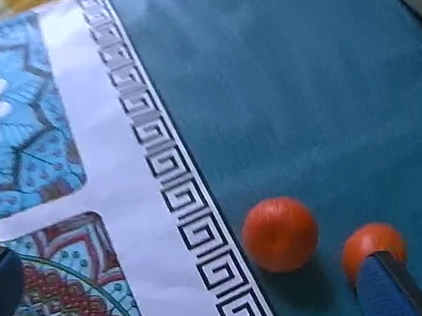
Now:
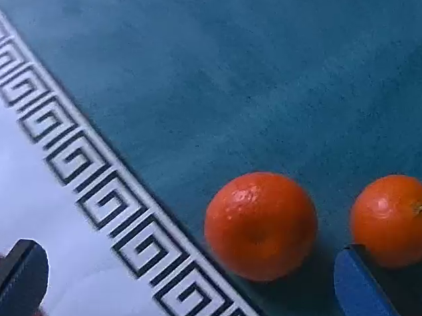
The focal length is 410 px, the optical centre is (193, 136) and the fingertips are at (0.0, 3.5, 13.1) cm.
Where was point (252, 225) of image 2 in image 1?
[273, 230]
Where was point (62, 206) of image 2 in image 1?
[150, 191]
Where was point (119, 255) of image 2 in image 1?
[181, 233]
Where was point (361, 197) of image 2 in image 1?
[355, 233]
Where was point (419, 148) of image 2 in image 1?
[412, 212]
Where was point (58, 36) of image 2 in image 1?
[171, 72]
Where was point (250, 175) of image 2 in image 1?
[281, 198]
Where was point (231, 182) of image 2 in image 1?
[267, 200]
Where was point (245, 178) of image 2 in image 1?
[277, 199]
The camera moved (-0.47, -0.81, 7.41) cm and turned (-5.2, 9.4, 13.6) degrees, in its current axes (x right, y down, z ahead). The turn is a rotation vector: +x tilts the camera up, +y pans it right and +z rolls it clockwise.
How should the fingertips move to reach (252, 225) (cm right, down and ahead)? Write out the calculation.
Match in image 1: (273, 230)
Lens distortion: small
Corrected for the turn = (273, 230) rotated by (5.2, -9.4, -13.6) degrees = (219, 177)
Parallax in y = 177 - 225 = -48 px
Pixels from centre = 177 - 136 = 41 px
Depth = (focal length * move down - pixels from centre * move ahead) / parallax = (410 * (-0.81) - 41 * 7.41) / (-48) = (-332.1 - 303.81) / (-48) = -635.91 / (-48) = 13.2 cm
Right of the camera = (x - centre x) * depth / focal length = (252 - 193) * 13.2 / 410 = 1.9 cm
Down from the camera = (y - centre y) * depth / focal length = (225 - 136) * 13.2 / 410 = 2.9 cm
Offset = (right, down, depth) - fingertips = (1.9, 2.9, 13.2) - (0.0, 3.5, 13.1) = (1.9, -0.6, 0.1) cm
If I closed now, would that point be between the fingertips? yes
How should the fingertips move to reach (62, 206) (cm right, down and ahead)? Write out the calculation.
Match in image 1: (150, 191)
Lens distortion: too large to triangulate
Depth ≈ 16.2 cm
Right of the camera ≈ -5.4 cm
Down from the camera ≈ 2.9 cm
Offset = (right, down, depth) - fingertips = (-5.4, 2.9, 16.2) - (0.0, 3.5, 13.1) = (-5.4, -0.6, 3.1) cm
If I closed now, would that point be between the fingertips? no
